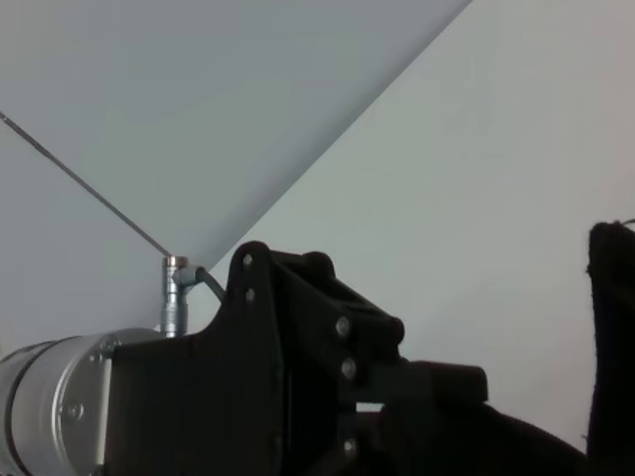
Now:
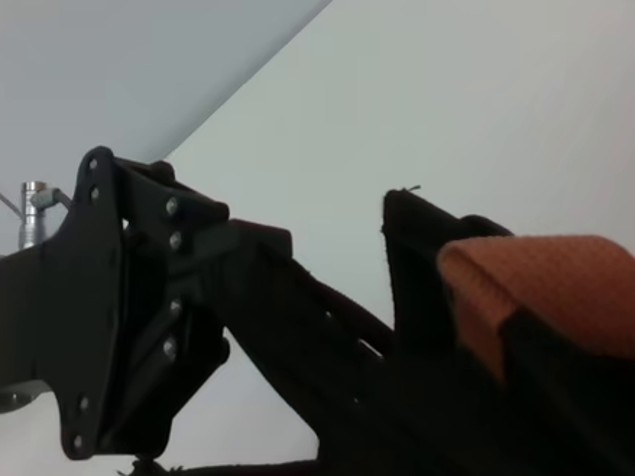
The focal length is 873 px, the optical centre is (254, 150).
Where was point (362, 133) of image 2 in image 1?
[505, 148]
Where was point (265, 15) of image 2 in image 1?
[393, 25]
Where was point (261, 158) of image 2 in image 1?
[394, 178]
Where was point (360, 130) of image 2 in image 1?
[503, 145]
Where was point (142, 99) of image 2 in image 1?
[268, 119]
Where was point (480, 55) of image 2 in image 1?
out of view
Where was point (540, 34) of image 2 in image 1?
out of view
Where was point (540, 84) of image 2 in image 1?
out of view
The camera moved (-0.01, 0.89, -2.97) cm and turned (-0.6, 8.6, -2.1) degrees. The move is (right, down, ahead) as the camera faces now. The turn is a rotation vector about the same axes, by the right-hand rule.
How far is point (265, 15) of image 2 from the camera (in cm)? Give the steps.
Match in image 1: (393, 25)
Lens distortion: small
Corrected for the turn = (393, 25) rotated by (0.6, -8.6, 2.1) degrees = (266, 20)
Disparity in y = 20 - 15 = 5 px, too small to triangulate
Depth by eye ~ 79.0 cm
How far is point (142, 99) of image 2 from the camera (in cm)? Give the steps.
Match in image 1: (268, 119)
Lens distortion: small
Corrected for the turn = (268, 119) rotated by (0.6, -8.6, 2.1) degrees = (138, 108)
Disparity in y = 108 - 99 = 9 px, too small to triangulate
Depth by eye ~ 75.4 cm
